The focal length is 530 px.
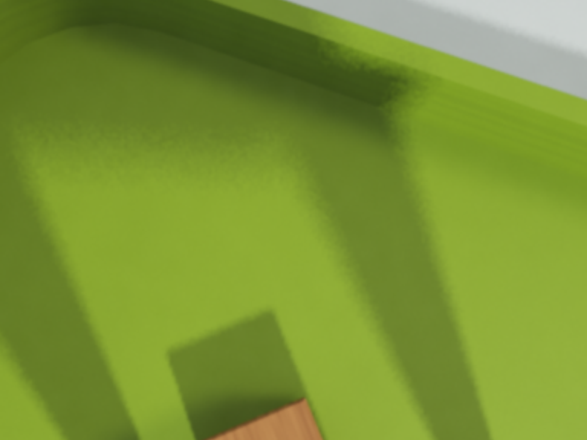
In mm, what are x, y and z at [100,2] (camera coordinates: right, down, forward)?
(-48, -54, 139)

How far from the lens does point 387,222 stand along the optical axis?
0.129 meters

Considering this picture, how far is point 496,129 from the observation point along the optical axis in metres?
0.128

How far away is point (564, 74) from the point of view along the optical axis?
0.146 metres

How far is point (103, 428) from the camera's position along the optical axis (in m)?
0.115

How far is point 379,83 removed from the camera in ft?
0.425

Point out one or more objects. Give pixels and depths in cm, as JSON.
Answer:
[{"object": "tray", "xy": [242, 260], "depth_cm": 12.7}]

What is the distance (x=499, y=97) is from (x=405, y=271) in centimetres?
4.3

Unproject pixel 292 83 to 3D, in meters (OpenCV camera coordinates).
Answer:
(0.000, -0.035, 0.141)

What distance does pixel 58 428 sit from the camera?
0.376 feet

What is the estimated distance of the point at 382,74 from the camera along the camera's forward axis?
12.6cm

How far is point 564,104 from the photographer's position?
0.383ft
